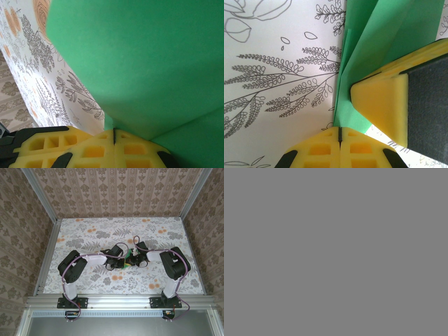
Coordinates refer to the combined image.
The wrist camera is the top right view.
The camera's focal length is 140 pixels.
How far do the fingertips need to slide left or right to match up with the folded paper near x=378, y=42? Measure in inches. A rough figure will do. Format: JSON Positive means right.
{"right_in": 1}

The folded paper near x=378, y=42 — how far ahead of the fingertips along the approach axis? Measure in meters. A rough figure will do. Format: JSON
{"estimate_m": 0.02}

